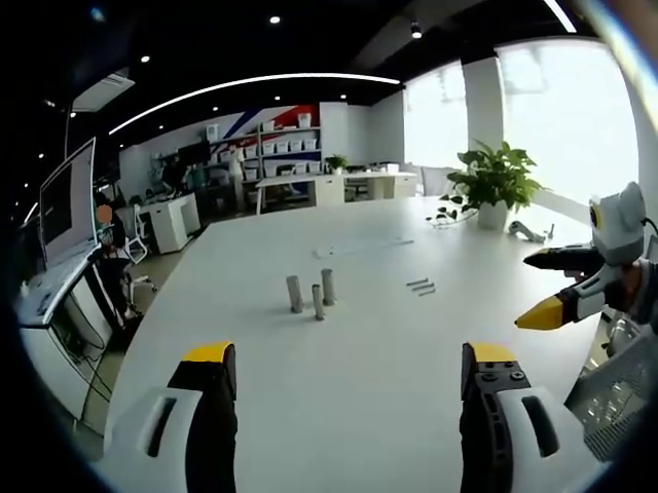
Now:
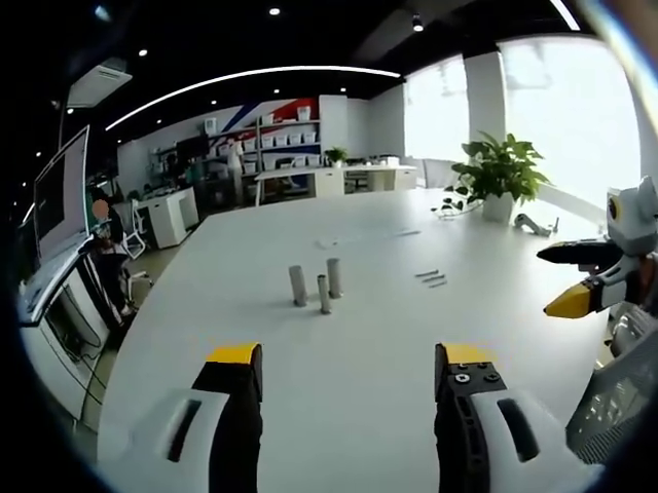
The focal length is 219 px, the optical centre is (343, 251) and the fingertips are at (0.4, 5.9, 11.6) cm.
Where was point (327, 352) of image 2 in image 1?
[320, 356]
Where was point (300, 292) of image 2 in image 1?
[296, 299]
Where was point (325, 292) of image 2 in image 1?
[319, 300]
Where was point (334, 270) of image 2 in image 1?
[328, 280]
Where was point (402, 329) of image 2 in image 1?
[392, 335]
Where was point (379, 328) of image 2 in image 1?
[370, 333]
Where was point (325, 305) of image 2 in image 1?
[319, 312]
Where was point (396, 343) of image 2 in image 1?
[386, 348]
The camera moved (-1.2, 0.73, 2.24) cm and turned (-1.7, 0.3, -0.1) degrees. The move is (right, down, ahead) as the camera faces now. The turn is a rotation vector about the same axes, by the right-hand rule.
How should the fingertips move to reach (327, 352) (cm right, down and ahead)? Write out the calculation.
Match in image 1: (320, 356)
Lens distortion: small
Without the rotation = (320, 356) rotated by (1.7, -0.3, 0.1) degrees = (319, 348)
Shift in x = 319 - 327 = -8 px, too small to triangulate
Depth ≈ 25.1 cm
Right of the camera ≈ -2.0 cm
Down from the camera ≈ 12.6 cm
From the fingertips = (right, down, depth) - fingertips = (-2.0, 12.6, 25.1) - (0.4, 5.9, 11.6) = (-2.4, 6.7, 13.5) cm
Between the fingers? no
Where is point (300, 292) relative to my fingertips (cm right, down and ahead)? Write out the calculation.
Match in image 1: (296, 299)
Lens distortion: small
Without the rotation = (296, 299) rotated by (1.7, -0.3, 0.1) degrees = (295, 292)
Shift in x = 295 - 300 = -5 px, too small to triangulate
Depth ≈ 32.8 cm
Right of the camera ≈ -6.5 cm
Down from the camera ≈ 6.3 cm
From the fingertips = (right, down, depth) - fingertips = (-6.5, 6.3, 32.8) - (0.4, 5.9, 11.6) = (-6.9, 0.4, 21.2) cm
Between the fingers? no
